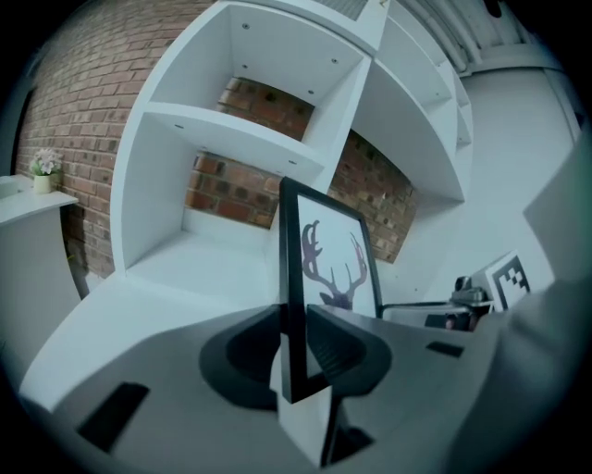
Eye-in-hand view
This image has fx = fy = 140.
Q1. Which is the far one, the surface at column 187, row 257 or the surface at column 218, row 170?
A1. The surface at column 218, row 170.

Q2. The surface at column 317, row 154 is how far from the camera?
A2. 0.162 m.

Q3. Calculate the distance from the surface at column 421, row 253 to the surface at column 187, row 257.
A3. 0.902 m.

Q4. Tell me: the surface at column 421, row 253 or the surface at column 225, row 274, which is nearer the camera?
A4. The surface at column 225, row 274.

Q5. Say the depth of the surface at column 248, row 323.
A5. 0.068 m.

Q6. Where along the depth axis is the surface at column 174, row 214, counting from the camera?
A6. 0.273 m.

